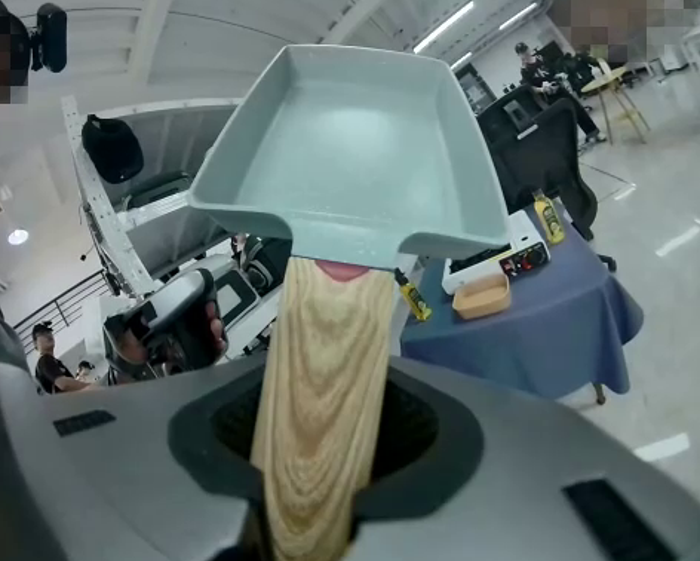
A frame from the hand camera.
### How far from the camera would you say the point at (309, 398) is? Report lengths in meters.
about 0.081 m

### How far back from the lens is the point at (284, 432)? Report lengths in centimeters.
about 7.6 cm

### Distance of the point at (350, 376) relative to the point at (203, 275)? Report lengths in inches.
about 7.3 in

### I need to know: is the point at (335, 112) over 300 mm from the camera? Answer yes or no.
no

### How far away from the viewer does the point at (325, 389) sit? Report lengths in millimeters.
about 82 mm

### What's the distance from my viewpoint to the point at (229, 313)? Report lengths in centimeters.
about 70.8 cm

